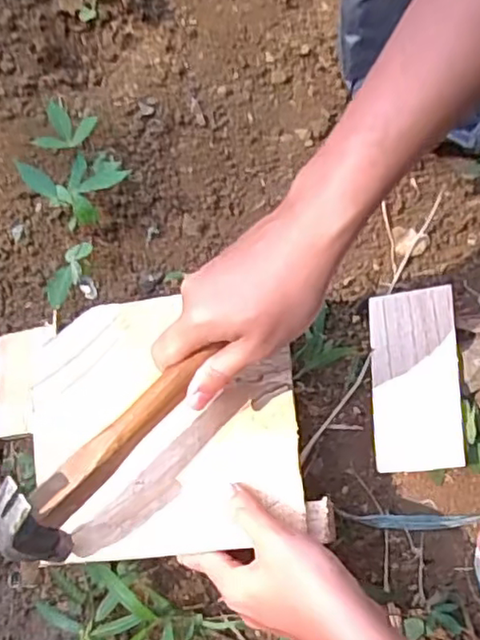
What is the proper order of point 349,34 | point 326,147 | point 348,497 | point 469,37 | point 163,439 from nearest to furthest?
point 469,37 < point 326,147 < point 163,439 < point 348,497 < point 349,34

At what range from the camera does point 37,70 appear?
0.624 meters

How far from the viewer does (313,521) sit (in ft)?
1.449

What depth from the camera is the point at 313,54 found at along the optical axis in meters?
0.641

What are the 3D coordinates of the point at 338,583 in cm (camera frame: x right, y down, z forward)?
(5.8, 15.7, 36.0)

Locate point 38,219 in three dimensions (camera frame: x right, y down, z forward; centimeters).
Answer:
(-19.7, -9.5, 63.6)

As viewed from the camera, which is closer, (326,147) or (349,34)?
(326,147)

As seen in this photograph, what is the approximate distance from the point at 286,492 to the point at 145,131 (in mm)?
359

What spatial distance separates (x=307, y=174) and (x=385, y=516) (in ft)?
0.940

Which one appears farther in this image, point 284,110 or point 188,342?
point 284,110

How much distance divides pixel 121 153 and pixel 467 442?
39.9 centimetres

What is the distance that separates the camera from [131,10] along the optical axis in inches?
25.41

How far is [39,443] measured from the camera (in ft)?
1.599

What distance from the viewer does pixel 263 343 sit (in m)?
0.385

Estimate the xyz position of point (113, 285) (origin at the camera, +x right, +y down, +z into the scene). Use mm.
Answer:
(-122, -30, 618)

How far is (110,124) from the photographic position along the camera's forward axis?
2.000 ft

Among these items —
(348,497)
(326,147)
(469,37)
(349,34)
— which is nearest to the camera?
(469,37)

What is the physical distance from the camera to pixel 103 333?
509mm

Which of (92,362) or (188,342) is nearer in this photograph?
(188,342)

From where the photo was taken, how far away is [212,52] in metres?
0.627

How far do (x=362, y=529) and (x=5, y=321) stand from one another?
405 millimetres

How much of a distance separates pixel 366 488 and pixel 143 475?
7.66 inches

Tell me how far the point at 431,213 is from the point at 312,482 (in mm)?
272
